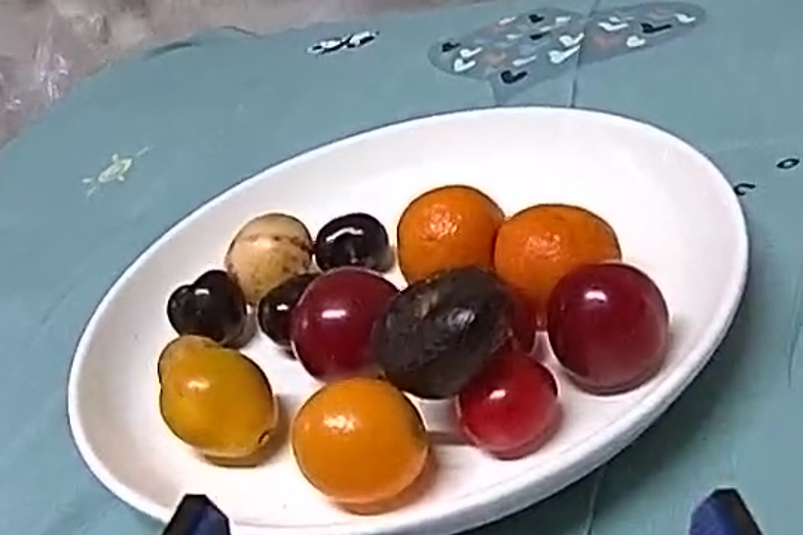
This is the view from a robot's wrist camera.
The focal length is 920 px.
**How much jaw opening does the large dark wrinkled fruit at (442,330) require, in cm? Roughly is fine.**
4

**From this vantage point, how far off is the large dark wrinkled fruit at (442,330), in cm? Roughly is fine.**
26

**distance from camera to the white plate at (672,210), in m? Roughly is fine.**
0.35

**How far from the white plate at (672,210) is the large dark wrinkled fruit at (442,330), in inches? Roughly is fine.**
5

